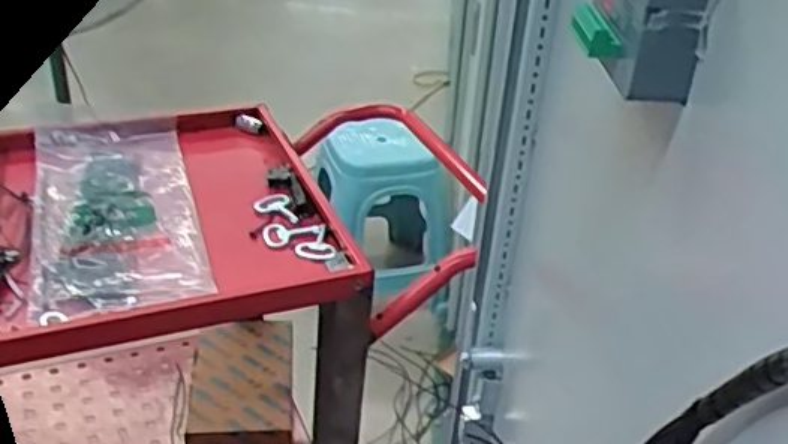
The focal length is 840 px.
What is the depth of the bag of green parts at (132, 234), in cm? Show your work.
Opposite edges: (121, 122), (121, 309)
Real size ≈ 19.8 cm
Apparent size = 309 - 122 = 187 px
Distance = focal length * real size / apparent size = 840 * 19.8 / 187 = 88.9 cm
